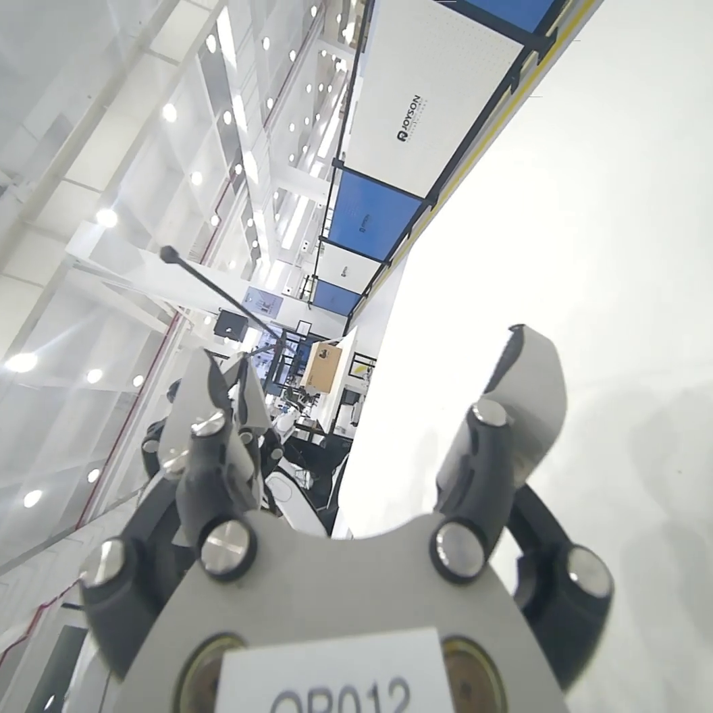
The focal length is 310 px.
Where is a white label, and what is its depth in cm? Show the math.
Position in the image: (341, 674)
Endpoints: (221, 670), (445, 670)
Span in pixels = 445 - 221 = 224 px
Physical span: about 3.1 cm
Distance from the camera = focal length * physical span / span in pixels = 310 * 3.1 / 224 = 4.3 cm
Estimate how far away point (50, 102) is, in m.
2.811
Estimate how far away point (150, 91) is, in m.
3.476
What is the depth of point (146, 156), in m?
3.805
